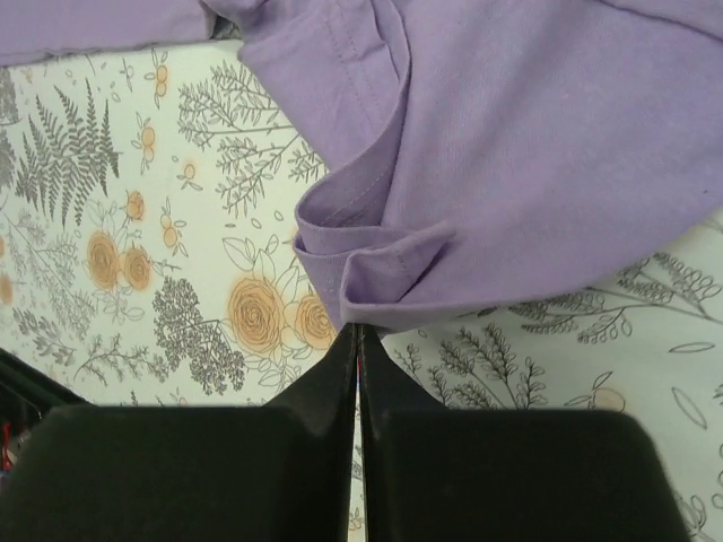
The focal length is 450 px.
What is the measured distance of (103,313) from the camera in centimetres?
31.1

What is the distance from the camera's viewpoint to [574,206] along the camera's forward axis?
13.9 cm

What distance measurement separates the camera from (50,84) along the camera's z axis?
314mm

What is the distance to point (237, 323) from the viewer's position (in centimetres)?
23.7

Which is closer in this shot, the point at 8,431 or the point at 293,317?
the point at 293,317

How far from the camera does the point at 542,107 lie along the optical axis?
0.141 m

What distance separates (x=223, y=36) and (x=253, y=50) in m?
0.031

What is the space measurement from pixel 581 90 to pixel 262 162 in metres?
0.140

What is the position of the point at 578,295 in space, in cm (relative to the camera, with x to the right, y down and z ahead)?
(7.2, 0.6, 14.6)

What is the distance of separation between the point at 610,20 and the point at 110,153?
11.06 inches

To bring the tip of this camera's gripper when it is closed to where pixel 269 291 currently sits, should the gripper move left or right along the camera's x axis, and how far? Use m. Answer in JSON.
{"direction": "left", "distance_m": 0.045}

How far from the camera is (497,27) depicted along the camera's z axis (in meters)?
0.141

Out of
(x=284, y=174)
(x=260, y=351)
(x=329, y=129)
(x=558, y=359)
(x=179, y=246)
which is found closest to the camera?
(x=558, y=359)

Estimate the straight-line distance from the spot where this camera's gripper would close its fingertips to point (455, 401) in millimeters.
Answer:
55

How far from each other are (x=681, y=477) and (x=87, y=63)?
1.226ft

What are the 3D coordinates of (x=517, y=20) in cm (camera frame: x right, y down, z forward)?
(4.9, -8.0, 13.8)

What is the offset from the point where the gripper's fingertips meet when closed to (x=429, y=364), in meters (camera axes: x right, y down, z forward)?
(0.029, 0.016, 0.029)

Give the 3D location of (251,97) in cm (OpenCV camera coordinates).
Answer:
(-5.3, -8.6, 21.3)

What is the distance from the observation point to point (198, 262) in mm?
248

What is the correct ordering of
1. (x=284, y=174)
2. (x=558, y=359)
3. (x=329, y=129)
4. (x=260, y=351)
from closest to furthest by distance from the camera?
(x=558, y=359), (x=329, y=129), (x=284, y=174), (x=260, y=351)

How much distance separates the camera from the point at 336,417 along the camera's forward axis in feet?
0.241

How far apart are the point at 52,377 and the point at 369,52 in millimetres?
368

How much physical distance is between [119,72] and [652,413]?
0.320m

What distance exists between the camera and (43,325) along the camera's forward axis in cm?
36.5

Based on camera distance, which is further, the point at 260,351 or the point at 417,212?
the point at 260,351

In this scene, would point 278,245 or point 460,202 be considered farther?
point 278,245

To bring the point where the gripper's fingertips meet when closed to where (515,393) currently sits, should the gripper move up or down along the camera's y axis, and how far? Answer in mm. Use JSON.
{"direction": "down", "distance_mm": 24}
